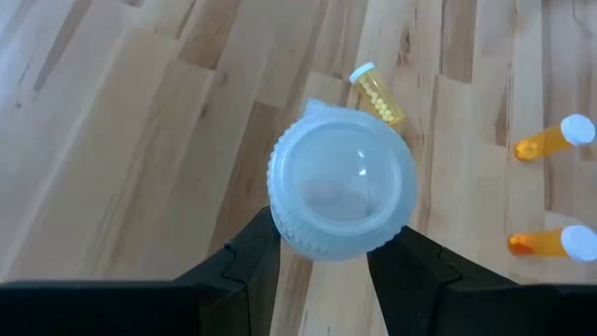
camera-nearest of the surface at column 479, row 49 and the white bottle at pixel column 340, row 190: the white bottle at pixel column 340, row 190
camera-nearest of the surface at column 298, row 110 and the surface at column 121, row 230: the surface at column 121, row 230
camera-nearest of the surface at column 169, row 259 and the surface at column 248, row 80: the surface at column 169, row 259
